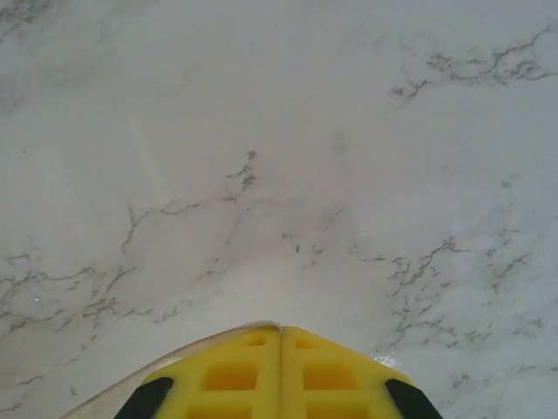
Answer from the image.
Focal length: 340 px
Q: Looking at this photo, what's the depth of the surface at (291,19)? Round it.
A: 14 cm
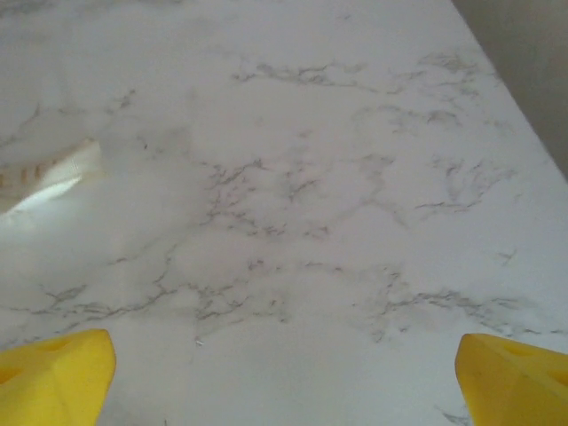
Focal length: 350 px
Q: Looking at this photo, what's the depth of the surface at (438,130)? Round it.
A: 24 cm
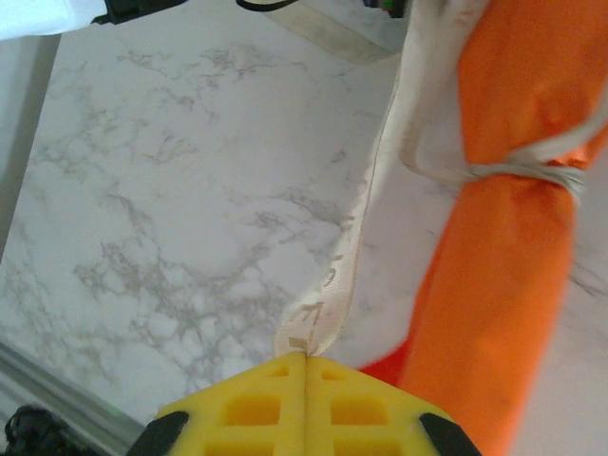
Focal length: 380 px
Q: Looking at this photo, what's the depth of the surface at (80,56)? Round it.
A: 49 cm
